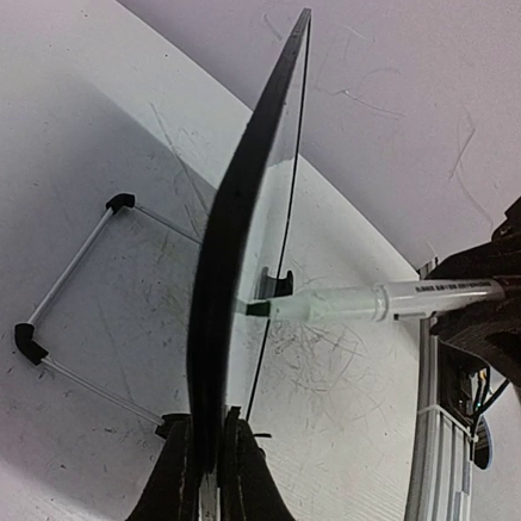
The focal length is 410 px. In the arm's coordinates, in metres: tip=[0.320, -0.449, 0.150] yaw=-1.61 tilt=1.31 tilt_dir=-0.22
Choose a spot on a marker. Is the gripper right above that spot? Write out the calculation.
Marker: pixel (392, 301)
Spot straight below the gripper: (68, 487)
Offset right in the picture ≈ 0.022 m
Offset up in the picture ≈ 0.021 m
Picture right, in the arm's axes = (cos(yaw), sin(yaw)) = (cos(-1.61), sin(-1.61)) = (-0.039, -0.999)
Picture up, in the arm's axes = (-sin(yaw), cos(yaw)) = (0.999, -0.039)
Move = offset right · picture right + offset up · picture up = 0.022 · (-0.039, -0.999) + 0.021 · (0.999, -0.039) = (0.020, -0.023) m
Goal = tip + move = (0.320, -0.449) + (0.020, -0.023) = (0.340, -0.472) m
Length of the move = √(0.020² + (-0.023)²) = 0.030 m
Lined up (within 0.02 m)? 0.030 ≥ 0.02, so no
